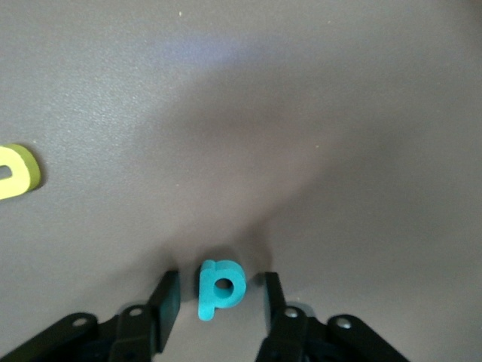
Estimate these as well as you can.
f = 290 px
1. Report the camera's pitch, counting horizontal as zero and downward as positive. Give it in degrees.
76°
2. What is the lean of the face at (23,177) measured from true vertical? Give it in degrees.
88°
